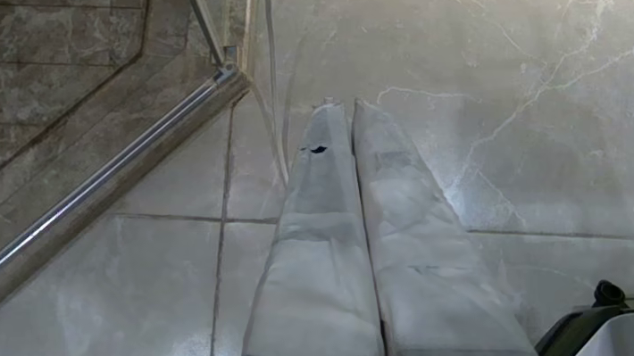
I want to know how far the point at (570, 260) is from the camera. -> 0.685 meters.
What's the depth of the point at (629, 109) in this frame? -> 0.723 meters.
i need the depth for the point at (32, 258) -> 0.648 meters.
How long would a straight line from the point at (183, 125) to the point at (369, 9) be? -> 0.282 meters.
Give me the depth of the point at (183, 125). -> 0.679 meters.
Say the depth of the point at (369, 9). -> 0.744 meters.
